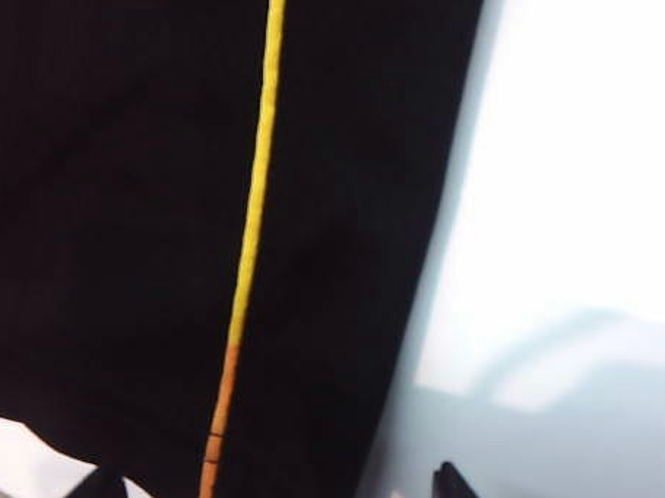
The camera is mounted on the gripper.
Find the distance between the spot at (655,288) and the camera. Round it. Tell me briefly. Relative to the camera, the spot at (655,288) sits at a depth of 11 centimeters.
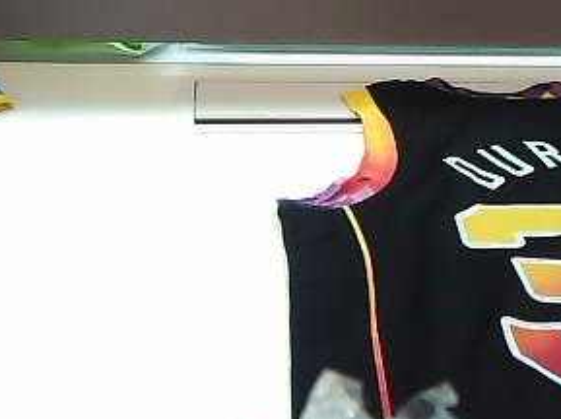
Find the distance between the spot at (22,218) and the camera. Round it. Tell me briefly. Relative to the camera, the spot at (22,218) sits at a depth of 52 centimeters.
